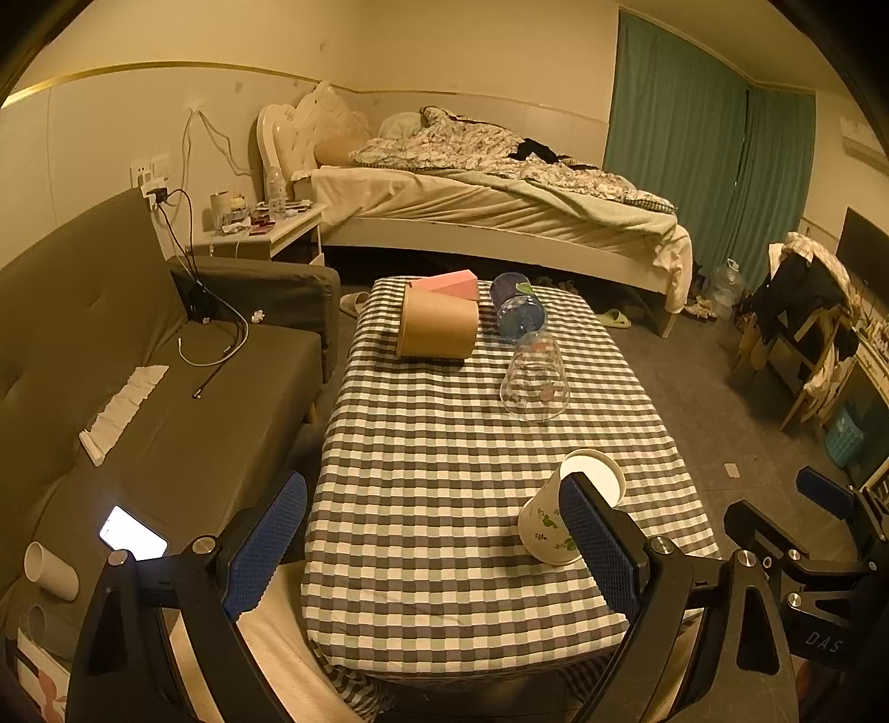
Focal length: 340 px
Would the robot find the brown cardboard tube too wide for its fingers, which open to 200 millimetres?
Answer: nope
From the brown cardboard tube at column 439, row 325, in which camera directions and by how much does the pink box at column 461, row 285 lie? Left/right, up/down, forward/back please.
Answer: 34 millimetres to the right, 76 millimetres up, 100 millimetres forward
